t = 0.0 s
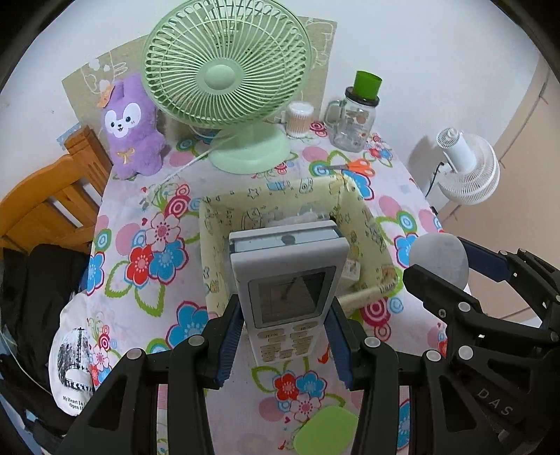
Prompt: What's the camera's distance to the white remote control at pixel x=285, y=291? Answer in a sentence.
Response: It's 8.5 centimeters away.

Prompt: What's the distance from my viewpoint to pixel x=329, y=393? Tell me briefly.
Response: 22.9 centimeters, roughly.

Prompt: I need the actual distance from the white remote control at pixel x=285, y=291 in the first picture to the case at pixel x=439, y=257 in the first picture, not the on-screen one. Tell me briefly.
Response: 9.9 centimeters or so.

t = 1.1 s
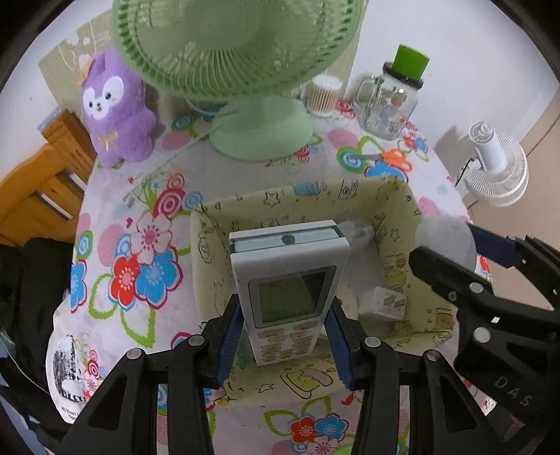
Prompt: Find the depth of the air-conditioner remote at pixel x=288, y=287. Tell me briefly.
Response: About 8.4 centimeters.

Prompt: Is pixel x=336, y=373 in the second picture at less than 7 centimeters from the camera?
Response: no

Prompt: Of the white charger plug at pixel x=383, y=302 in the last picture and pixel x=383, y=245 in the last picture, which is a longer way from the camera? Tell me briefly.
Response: Pixel x=383, y=245 in the last picture.

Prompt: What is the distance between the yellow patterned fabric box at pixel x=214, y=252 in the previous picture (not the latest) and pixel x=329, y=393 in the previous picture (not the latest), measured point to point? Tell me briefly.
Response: roughly 23.2 centimeters

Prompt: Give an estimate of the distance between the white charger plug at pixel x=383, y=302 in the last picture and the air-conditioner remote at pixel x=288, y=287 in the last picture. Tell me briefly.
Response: Around 13.9 centimeters.

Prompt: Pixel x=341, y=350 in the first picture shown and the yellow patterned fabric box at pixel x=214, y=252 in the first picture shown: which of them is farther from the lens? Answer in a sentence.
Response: It's the yellow patterned fabric box at pixel x=214, y=252 in the first picture shown.

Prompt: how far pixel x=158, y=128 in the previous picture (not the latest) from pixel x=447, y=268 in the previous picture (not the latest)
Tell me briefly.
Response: Roughly 56.4 centimeters in a straight line.

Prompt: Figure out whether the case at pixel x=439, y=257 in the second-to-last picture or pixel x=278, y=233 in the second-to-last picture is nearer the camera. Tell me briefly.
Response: Going with pixel x=278, y=233 in the second-to-last picture.

